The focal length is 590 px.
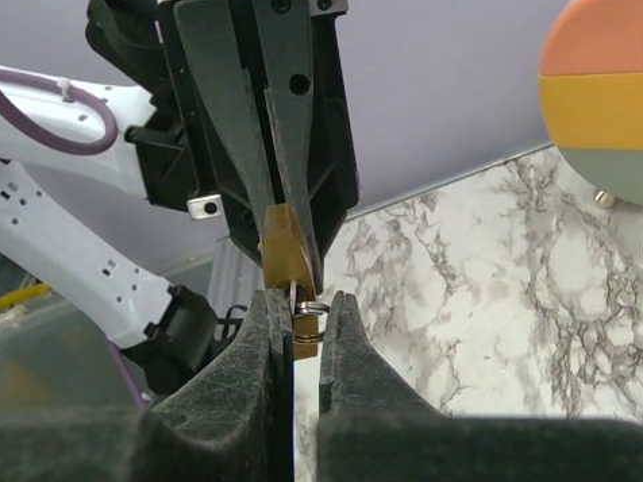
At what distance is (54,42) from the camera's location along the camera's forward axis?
2.238ft

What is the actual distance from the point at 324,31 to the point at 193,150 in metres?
0.08

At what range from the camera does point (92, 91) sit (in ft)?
1.30

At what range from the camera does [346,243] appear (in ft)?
2.49

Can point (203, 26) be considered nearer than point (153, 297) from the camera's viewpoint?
Yes

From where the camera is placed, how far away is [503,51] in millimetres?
704

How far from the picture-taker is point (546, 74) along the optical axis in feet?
1.70

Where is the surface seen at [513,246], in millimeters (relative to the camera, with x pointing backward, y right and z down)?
(-630, 209, 6)

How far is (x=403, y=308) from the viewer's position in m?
0.64

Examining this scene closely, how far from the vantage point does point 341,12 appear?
241 millimetres

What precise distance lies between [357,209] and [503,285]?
291mm

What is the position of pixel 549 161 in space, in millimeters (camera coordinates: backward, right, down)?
(-703, 277, -97)

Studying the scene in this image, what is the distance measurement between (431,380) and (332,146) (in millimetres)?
366

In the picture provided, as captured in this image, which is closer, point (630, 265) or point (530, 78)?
point (630, 265)

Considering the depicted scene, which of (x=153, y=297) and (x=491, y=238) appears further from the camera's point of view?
(x=491, y=238)

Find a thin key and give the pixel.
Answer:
[296,288]

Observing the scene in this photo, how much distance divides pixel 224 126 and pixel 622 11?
0.37 m

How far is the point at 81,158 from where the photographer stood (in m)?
0.39
